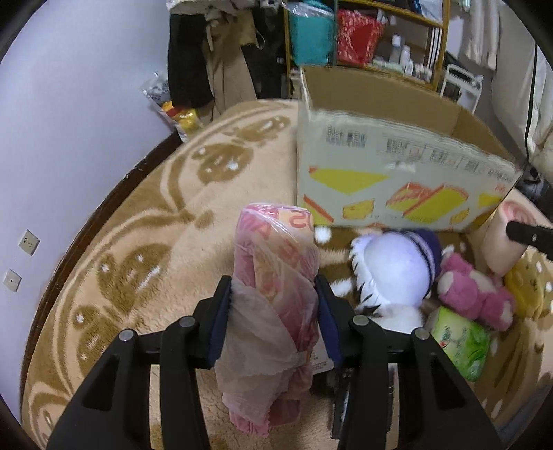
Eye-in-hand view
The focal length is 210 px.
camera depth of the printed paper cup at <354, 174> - Not in this picture.
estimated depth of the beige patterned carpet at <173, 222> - 0.231m.
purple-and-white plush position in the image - <397, 263>
